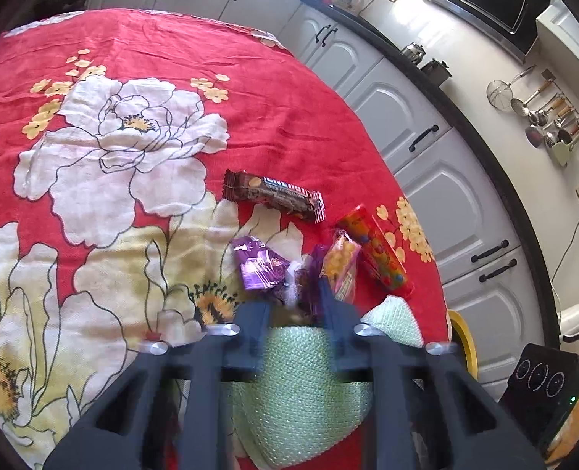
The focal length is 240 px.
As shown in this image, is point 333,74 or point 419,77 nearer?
point 419,77

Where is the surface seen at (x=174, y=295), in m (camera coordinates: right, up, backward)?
(-0.058, -0.031, -0.105)

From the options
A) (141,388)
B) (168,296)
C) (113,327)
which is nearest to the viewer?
(141,388)

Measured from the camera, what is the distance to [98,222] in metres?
0.10

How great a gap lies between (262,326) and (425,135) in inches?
28.85

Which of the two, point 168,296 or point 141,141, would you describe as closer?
point 168,296

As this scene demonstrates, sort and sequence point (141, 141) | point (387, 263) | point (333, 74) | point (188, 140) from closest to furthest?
point (141, 141), point (188, 140), point (387, 263), point (333, 74)

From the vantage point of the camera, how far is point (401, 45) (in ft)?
3.24

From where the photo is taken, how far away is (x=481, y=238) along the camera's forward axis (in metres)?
0.49

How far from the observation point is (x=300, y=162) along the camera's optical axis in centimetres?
21.1

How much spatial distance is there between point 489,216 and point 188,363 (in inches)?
27.85

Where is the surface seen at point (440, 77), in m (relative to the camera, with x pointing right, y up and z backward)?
(0.777, 0.811, -0.818)

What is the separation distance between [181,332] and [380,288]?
0.16 metres

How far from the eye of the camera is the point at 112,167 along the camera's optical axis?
111 millimetres

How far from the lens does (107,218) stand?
3.91 inches

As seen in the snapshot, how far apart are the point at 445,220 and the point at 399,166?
0.767ft

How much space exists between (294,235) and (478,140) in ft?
2.07

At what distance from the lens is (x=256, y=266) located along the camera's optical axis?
126 millimetres

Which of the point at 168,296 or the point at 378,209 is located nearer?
the point at 168,296

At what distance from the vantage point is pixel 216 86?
202mm

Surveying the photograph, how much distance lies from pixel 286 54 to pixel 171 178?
406 millimetres

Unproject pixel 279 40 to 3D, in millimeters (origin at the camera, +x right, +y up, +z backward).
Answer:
(-73, 1242, -1119)

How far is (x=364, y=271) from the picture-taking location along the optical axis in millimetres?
187
